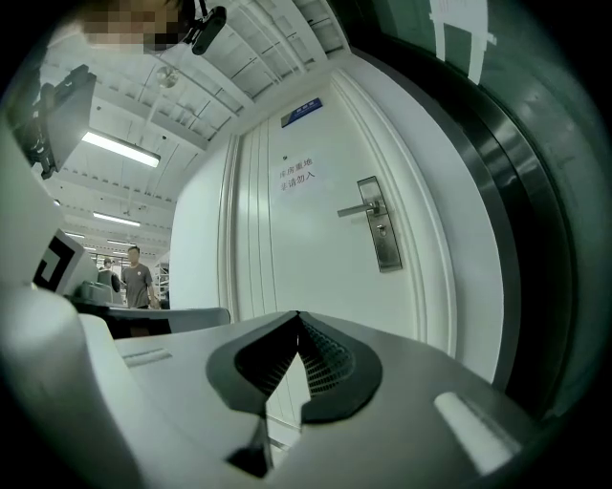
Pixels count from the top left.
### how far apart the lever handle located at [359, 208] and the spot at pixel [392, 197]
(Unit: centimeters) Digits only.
12.0

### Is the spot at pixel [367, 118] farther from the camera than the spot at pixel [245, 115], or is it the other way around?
spot at pixel [245, 115]

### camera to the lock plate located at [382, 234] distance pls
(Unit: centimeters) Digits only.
43.3

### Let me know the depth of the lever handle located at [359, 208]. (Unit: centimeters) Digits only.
43.2

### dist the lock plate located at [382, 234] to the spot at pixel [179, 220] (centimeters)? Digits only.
214.2

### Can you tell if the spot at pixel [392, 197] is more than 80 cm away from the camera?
No

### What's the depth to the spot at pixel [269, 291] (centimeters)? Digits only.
64.2

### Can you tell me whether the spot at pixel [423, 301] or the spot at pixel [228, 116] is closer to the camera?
spot at pixel [423, 301]

